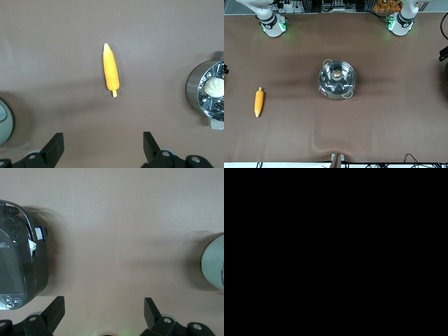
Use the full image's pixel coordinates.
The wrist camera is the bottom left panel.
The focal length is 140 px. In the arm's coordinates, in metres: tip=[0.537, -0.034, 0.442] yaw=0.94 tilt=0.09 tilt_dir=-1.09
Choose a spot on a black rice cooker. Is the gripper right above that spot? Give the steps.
Black rice cooker: pixel (19, 266)
Where the gripper would land: (114, 250)
Gap right in the image ~ -0.303 m
Gap up in the image ~ -0.019 m
Image right, in the arm's axes = (cos(yaw), sin(yaw)) = (cos(0.94), sin(0.94)) = (0.590, 0.808)
Image up, in the arm's axes = (-sin(yaw), cos(yaw)) = (-0.808, 0.590)
Move = gap right * image right + gap up * image up = -0.303 * (0.590, 0.808) + (-0.019) * (-0.808, 0.590) = (-0.163, -0.256) m
Target = tip + move = (0.537, -0.034) + (-0.163, -0.256) = (0.374, -0.290) m
Distance to move = sqrt((-0.163)**2 + (-0.256)**2) = 0.303 m
Lined up (within 0.02 m)? 0.303 >= 0.02, so no
